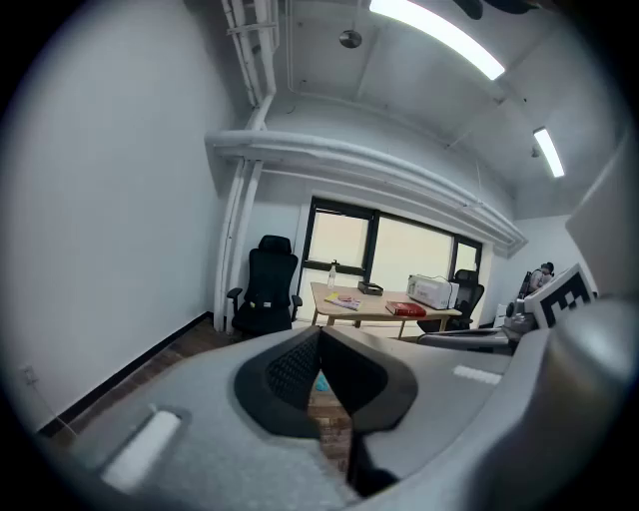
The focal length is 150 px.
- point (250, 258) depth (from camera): 1.55 m
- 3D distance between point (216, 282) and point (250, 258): 0.47 m
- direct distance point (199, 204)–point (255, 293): 1.10 m
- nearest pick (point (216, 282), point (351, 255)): point (216, 282)
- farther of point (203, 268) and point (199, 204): point (203, 268)
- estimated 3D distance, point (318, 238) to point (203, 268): 1.51 m
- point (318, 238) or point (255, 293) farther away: point (318, 238)
